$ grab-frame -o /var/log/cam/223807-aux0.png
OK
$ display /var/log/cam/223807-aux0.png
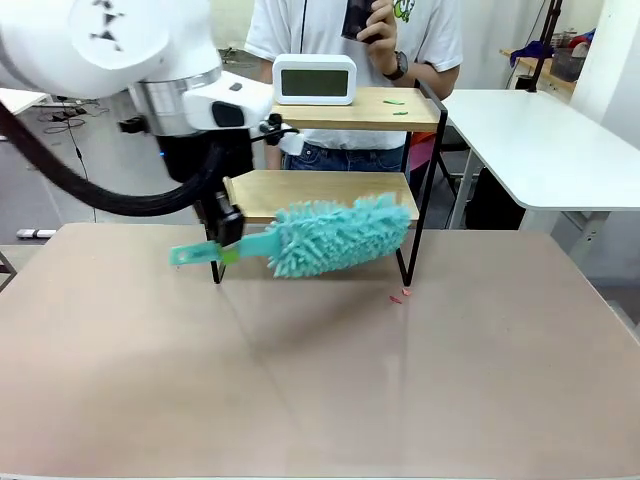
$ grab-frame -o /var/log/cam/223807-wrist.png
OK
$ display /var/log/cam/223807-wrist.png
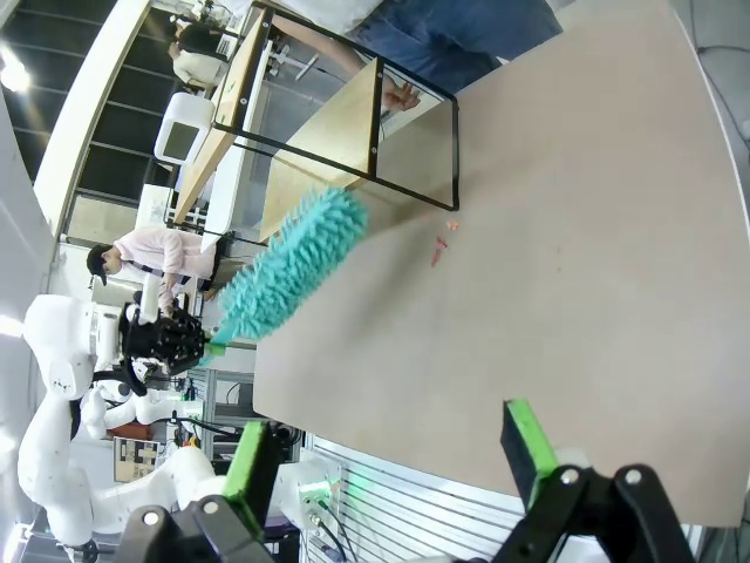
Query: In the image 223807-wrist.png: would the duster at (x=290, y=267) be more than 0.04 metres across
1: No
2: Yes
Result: 2
